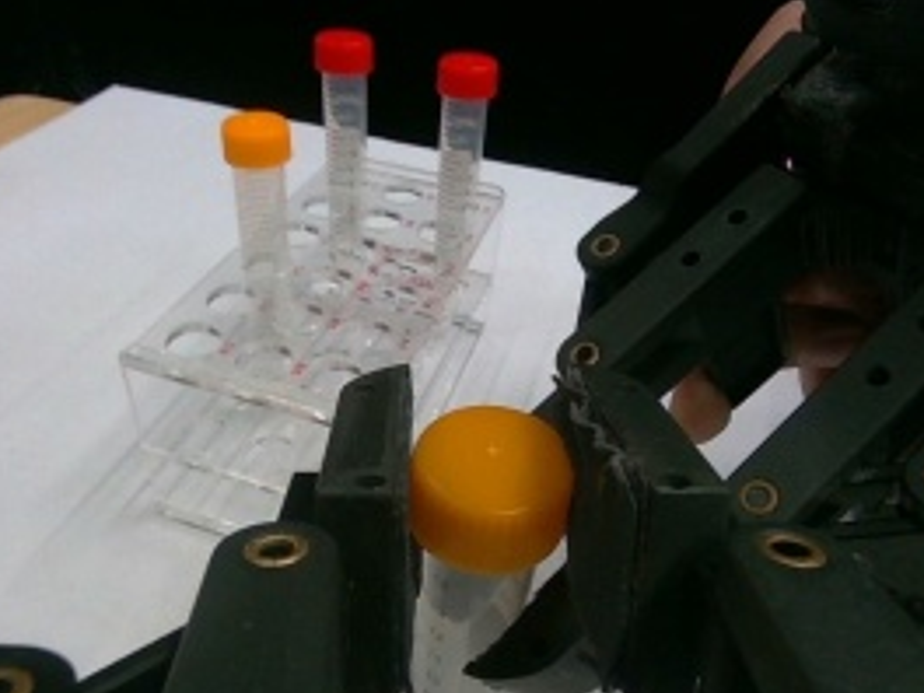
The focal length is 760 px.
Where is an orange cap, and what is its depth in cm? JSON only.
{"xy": [491, 463], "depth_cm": 8.5}
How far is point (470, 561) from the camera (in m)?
0.084
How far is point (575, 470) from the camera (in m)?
0.088
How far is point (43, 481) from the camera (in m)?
0.278
